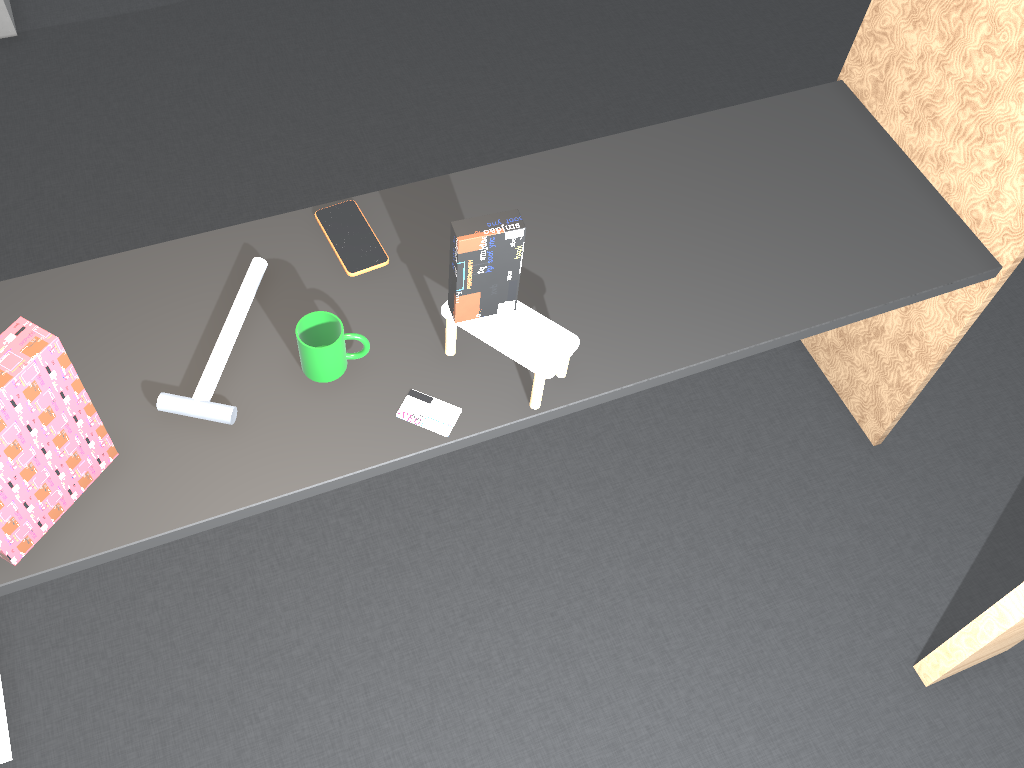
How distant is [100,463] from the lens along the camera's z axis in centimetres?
137.2

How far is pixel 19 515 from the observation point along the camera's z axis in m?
1.26

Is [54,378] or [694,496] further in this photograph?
[694,496]

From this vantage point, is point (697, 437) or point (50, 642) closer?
point (50, 642)

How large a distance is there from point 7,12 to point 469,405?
208.0 centimetres

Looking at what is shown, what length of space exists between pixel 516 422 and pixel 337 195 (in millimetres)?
1268

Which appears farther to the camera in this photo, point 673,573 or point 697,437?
point 697,437

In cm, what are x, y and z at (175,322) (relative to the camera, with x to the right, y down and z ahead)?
(-52.2, -9.5, 153.7)

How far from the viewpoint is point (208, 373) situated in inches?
57.48

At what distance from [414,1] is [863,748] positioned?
2.37m

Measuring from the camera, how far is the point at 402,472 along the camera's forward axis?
211.2cm

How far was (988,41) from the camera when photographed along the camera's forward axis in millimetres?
1627

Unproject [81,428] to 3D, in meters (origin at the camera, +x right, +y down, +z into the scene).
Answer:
(-0.563, 0.058, 1.295)

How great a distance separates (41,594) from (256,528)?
0.42 meters

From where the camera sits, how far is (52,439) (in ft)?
4.10

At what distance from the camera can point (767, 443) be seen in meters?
2.22

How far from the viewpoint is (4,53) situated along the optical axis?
8.981 feet
